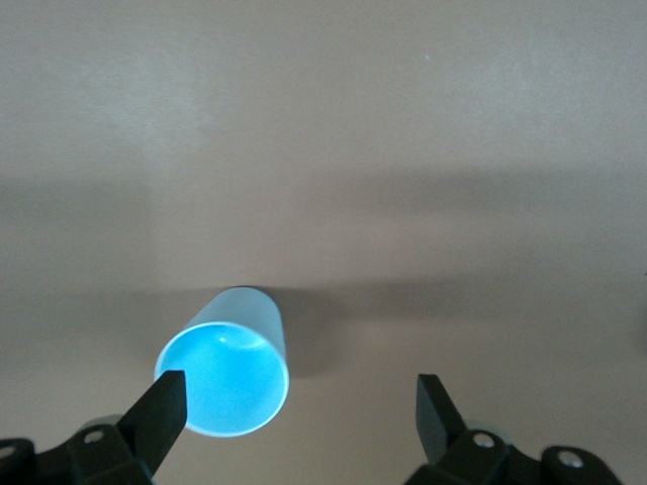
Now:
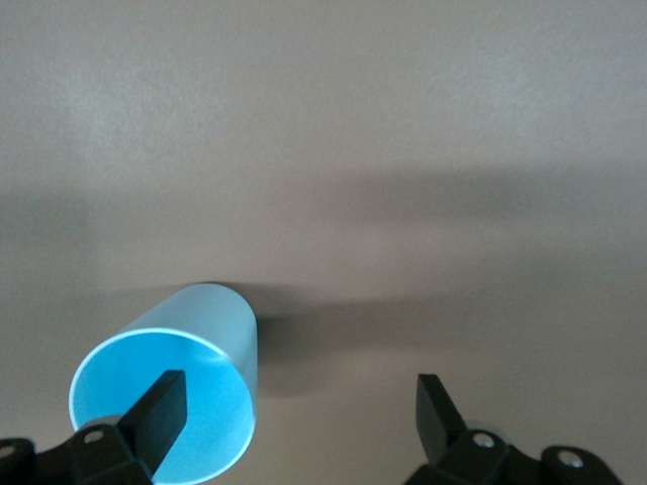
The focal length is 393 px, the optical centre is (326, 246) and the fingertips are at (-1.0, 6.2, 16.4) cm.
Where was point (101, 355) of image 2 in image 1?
[175, 345]
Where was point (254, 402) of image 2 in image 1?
[286, 375]
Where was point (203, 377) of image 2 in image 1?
[243, 360]
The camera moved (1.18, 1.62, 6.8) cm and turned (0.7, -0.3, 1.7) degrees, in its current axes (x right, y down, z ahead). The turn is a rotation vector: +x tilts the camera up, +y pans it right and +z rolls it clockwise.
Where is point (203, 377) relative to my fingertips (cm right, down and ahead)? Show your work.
Same point in image 1: (243, 360)
Lens distortion: small
Corrected for the turn = (243, 360) rotated by (-0.7, 0.3, -1.7) degrees = (248, 367)
Parallax in x = 248 - 203 = 45 px
Pixels from centre = 248 - 326 = -78 px
Depth = (focal length * move right - pixels from centre * move ahead) / parallax = (393 * 1.18 - (-78) * 6.8) / 45 = (463.74 - (-530.4)) / 45 = 994.14 / 45 = 22.1 cm
Right of the camera = (x - centre x) * depth / focal length = (203 - 326) * 22.1 / 393 = -6.9 cm
Down from the camera = (y - centre y) * depth / focal length = (377 - 246) * 22.1 / 393 = 7.4 cm
Offset = (right, down, depth) - fingertips = (-6.9, 7.4, 22.1) - (-1.0, 6.2, 16.4) = (-5.9, 1.2, 5.7) cm
Would the fingertips close on that exact spot? no
